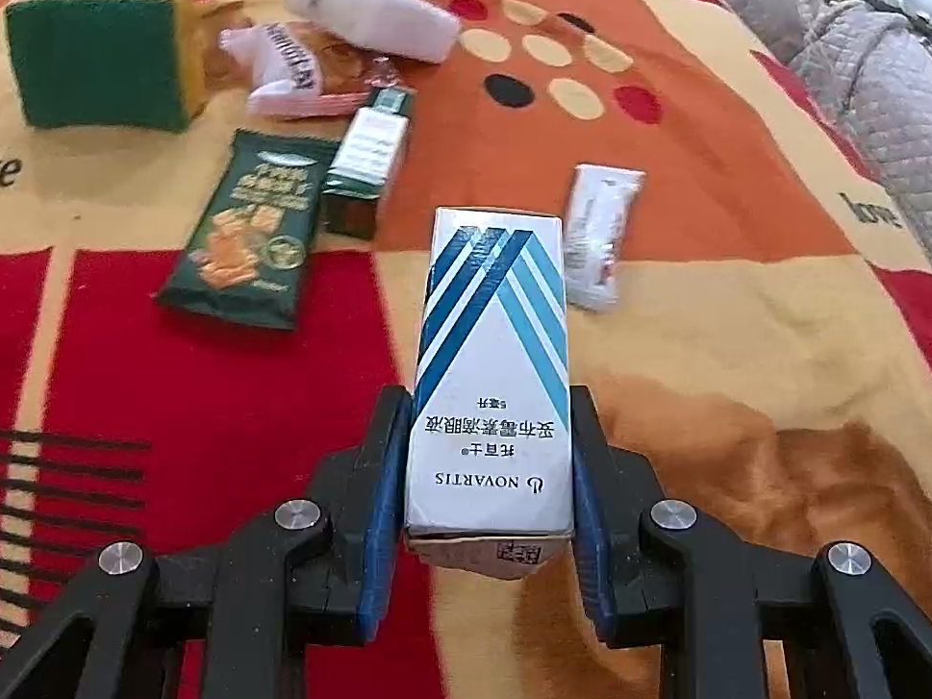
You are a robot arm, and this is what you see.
If the green snack packet at (241, 262) must leave the photo by the nearest side, which way does it travel, left or right?
Options: left | right
left
Starting from the middle of the photo, should the arm slide left or right to avoid the green snack packet at (241, 262)?
Options: right | left
right
